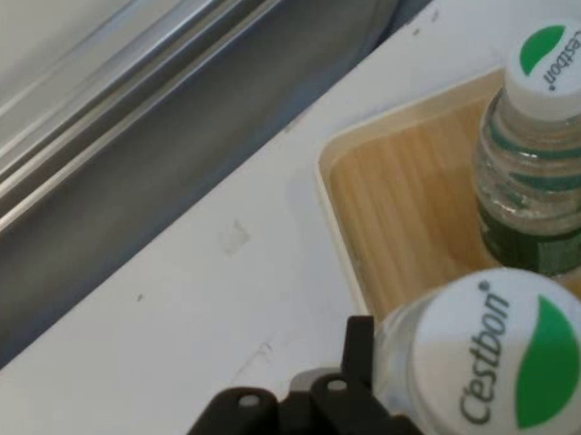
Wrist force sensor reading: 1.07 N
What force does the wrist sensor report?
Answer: 1.07 N
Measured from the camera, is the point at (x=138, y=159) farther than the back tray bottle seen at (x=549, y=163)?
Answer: yes
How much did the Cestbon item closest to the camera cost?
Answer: Can't tell from the photo.
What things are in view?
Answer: Two bottles, a wooden tray, a white surface, a grey metal structure and part of a black gripper.
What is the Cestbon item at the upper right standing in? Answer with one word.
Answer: Tray
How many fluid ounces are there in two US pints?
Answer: Two US pints equal 32 US fluid ounces.
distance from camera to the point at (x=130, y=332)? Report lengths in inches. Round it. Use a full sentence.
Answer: The distance from the camera to the point at (x=130, y=332) comes out to 19 in.
